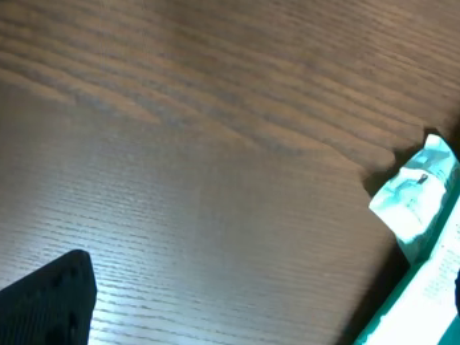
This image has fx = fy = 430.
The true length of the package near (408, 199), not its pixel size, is 8.1 centimeters.
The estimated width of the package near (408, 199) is 4.2 centimeters.
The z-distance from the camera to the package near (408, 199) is 32.2 centimeters.
